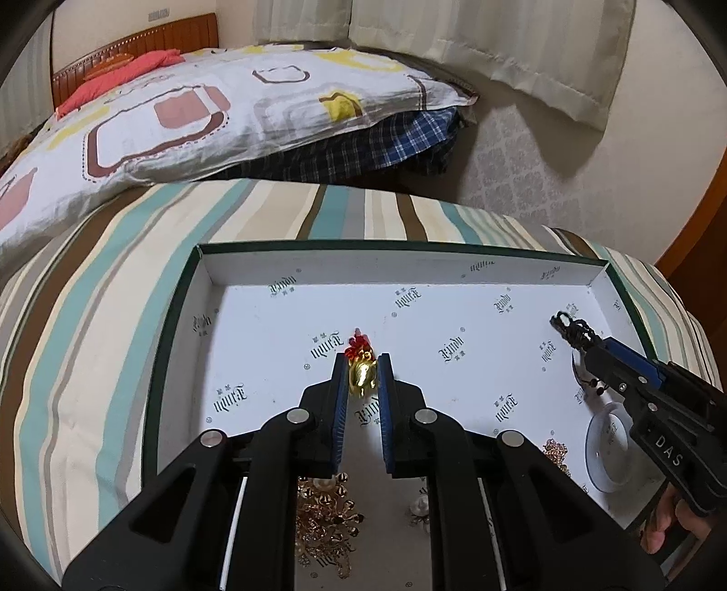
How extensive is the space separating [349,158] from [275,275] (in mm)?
480

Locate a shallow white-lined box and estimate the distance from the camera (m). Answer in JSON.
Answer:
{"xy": [521, 270], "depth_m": 0.181}

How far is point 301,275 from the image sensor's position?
6.39 inches

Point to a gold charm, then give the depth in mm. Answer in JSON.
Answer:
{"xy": [361, 377], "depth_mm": 133}

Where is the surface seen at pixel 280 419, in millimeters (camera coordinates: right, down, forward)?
(-25, 37, 75)

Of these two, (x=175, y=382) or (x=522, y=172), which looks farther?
(x=522, y=172)

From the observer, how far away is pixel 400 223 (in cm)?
24.0

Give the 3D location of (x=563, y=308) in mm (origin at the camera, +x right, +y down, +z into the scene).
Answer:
(163, 12, 186)

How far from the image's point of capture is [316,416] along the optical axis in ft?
0.258

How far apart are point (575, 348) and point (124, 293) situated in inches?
13.04

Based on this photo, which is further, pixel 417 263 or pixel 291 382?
pixel 417 263

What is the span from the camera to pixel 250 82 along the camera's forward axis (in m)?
0.392

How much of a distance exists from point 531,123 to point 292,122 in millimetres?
620

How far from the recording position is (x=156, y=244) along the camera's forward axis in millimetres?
178

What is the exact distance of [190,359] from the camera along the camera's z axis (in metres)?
0.121

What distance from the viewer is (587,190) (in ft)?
1.757

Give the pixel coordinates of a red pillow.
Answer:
(122,75)

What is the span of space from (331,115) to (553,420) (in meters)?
0.521

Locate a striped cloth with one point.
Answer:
(92, 318)

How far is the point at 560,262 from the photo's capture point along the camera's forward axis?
0.179m

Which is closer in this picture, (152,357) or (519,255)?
(152,357)
